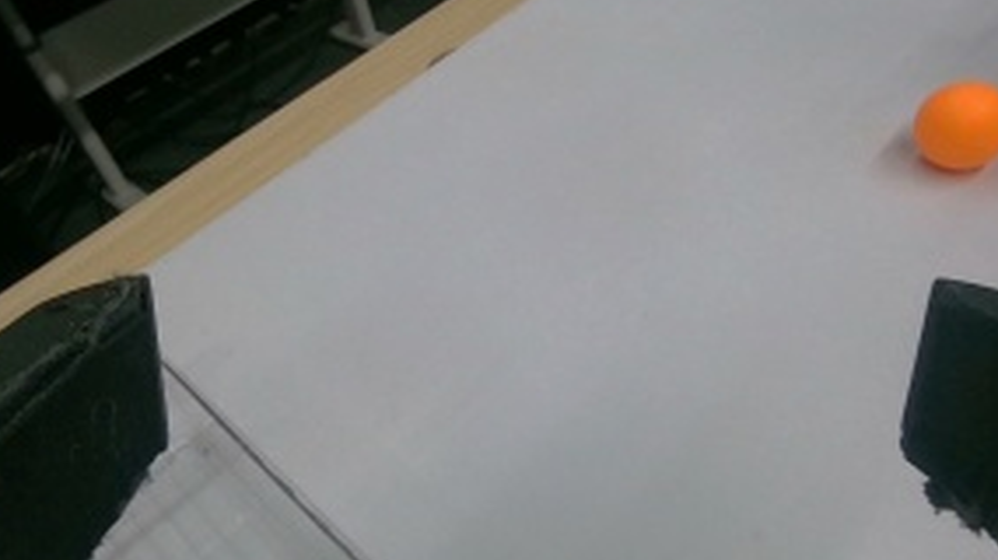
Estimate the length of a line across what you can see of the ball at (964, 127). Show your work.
Physical size ≈ 4.1 cm
Opposite edges: (964, 82), (964, 173)
Size in the image = 173 - 82 = 91 px
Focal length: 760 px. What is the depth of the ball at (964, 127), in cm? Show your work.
Distance from the camera = focal length * physical size / size in the image = 760 * 4.1 / 91 = 34.2 cm
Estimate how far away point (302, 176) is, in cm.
46.2
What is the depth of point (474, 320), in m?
0.35
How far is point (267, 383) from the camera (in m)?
0.35
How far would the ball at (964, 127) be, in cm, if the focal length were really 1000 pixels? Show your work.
Distance from the camera = focal length * physical size / size in the image = 1000 * 4.1 / 91 = 45.1 cm
